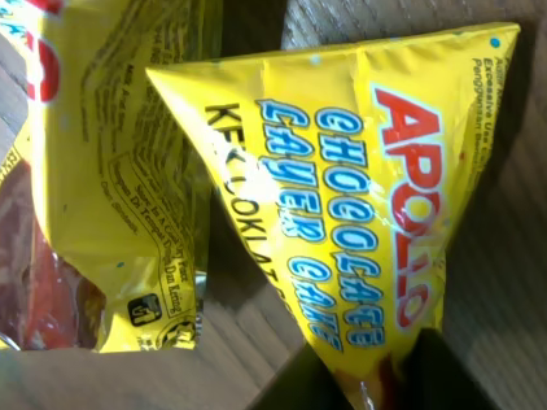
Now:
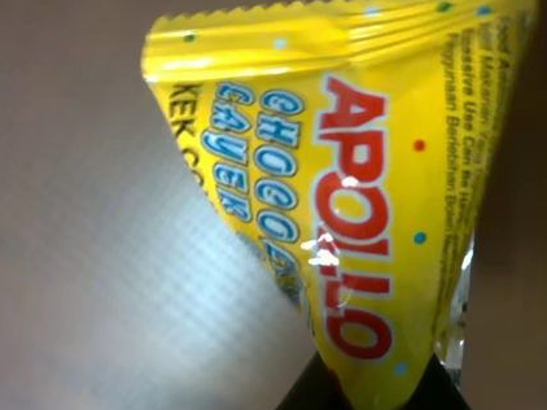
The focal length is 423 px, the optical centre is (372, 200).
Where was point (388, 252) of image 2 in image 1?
moved
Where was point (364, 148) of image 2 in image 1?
moved
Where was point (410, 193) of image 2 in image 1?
moved
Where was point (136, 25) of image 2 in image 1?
out of view
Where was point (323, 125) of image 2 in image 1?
moved
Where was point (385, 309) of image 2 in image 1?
moved
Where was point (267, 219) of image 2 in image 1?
moved
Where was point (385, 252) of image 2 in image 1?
moved
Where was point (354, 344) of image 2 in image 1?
moved
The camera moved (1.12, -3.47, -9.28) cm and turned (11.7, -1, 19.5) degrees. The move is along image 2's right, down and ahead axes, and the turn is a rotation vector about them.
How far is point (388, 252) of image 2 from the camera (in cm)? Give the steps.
Match in image 1: it moved, so can't triangulate
Depth ≈ 7.2 cm
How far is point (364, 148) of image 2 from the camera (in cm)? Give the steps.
Match in image 1: it moved, so can't triangulate
Depth ≈ 7.8 cm
